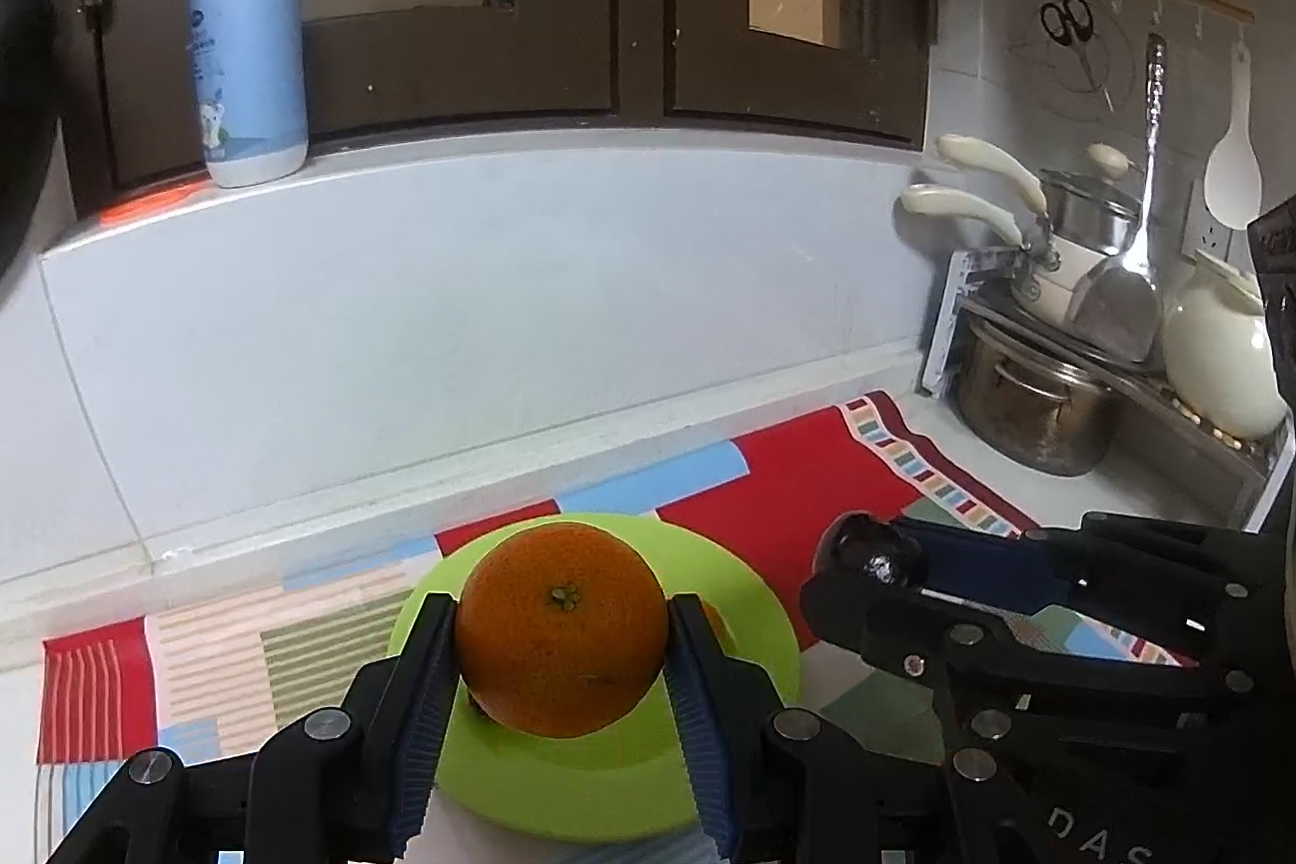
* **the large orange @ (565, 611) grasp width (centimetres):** 3.7
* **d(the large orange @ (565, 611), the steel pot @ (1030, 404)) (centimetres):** 56.0
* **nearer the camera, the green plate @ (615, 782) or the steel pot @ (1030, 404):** green plate
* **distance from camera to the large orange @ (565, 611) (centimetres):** 9.7
